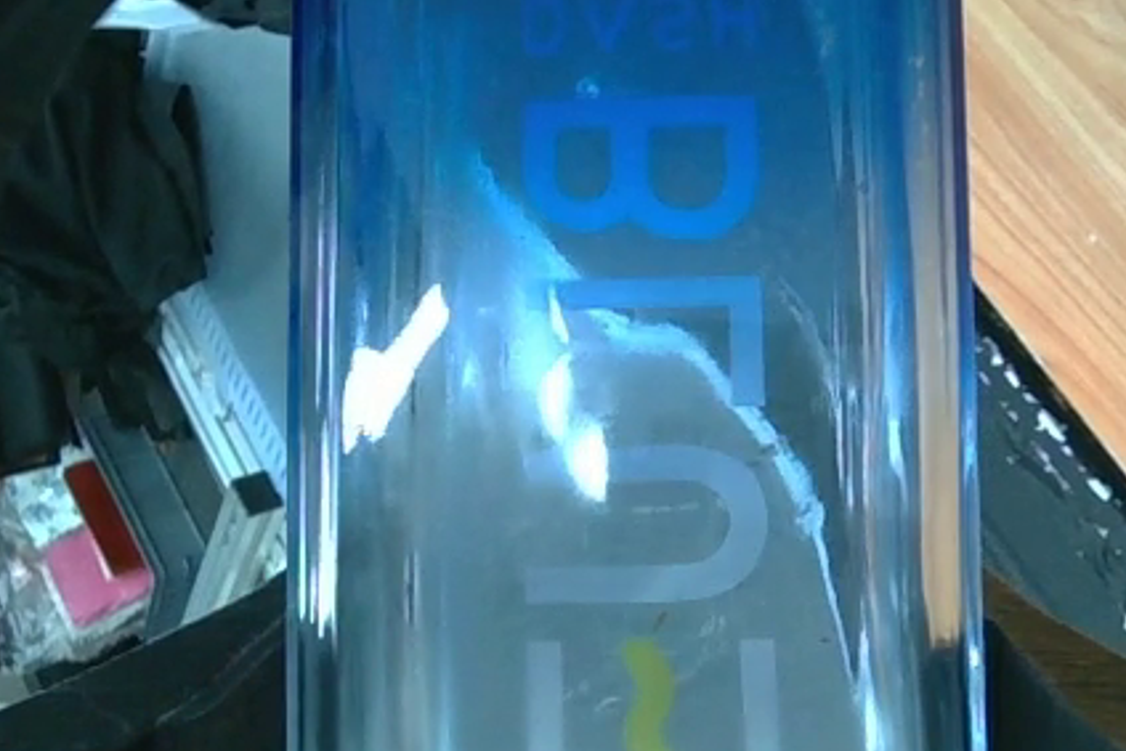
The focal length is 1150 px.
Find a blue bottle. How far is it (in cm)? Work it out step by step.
Location: (638, 672)
Endpoints: (296, 392), (970, 392)
Apparent span = 970 − 296 = 674 px
Physical span ≈ 5.4 cm
Distance = focal length × physical span ÷ apparent span = 1150 × 5.4 ÷ 674 = 9.2 cm
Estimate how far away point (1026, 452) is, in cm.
35.1
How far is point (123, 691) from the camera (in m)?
0.086
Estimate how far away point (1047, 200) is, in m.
0.327
